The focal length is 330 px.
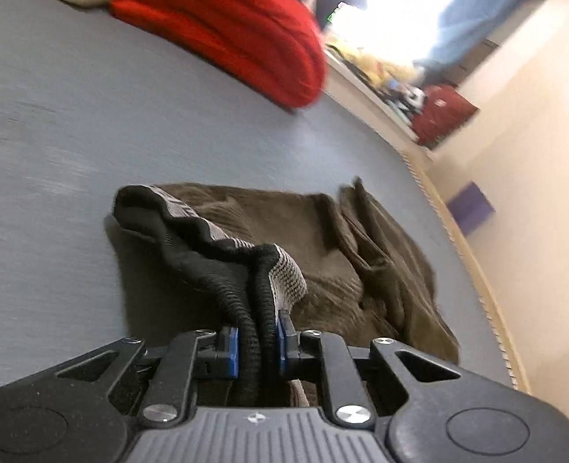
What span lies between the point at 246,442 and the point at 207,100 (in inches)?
24.31

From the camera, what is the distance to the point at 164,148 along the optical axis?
1.328 feet

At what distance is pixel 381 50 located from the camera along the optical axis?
4.928 ft

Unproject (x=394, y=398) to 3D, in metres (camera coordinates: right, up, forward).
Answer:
(0.029, -0.042, 0.073)

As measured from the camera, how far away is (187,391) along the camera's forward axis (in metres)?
0.067

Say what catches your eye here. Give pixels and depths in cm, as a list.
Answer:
- folded red garment [233,21]: 65.0 cm

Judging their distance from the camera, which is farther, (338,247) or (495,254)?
(495,254)

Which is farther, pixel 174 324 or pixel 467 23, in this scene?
pixel 467 23

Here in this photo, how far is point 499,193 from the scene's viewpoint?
1.492 metres

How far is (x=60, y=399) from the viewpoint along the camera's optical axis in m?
0.052

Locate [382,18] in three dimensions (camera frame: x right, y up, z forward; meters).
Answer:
(0.622, 1.292, 1.640)

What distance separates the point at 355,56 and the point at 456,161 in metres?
0.825

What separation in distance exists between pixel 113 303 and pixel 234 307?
15.0 centimetres

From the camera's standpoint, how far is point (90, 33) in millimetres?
464

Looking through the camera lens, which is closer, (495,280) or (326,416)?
(326,416)

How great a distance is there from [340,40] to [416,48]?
54.1 cm

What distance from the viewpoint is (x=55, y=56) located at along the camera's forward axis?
1.180ft

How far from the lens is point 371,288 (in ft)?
1.331
